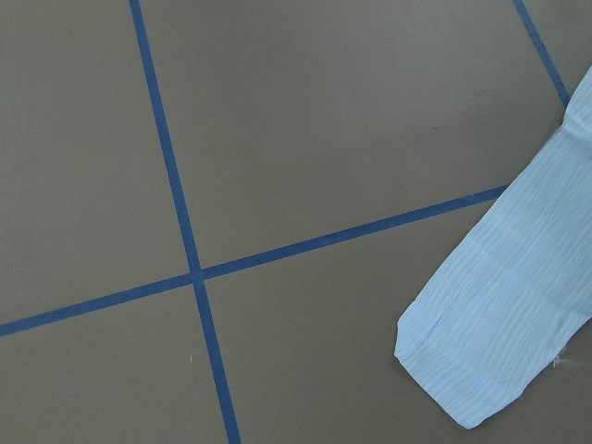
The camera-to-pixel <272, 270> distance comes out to three hundred eighty-eight millimetres.
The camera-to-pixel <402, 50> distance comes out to four hundred forty-eight millimetres.
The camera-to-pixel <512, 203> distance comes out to four hundred seven millimetres.
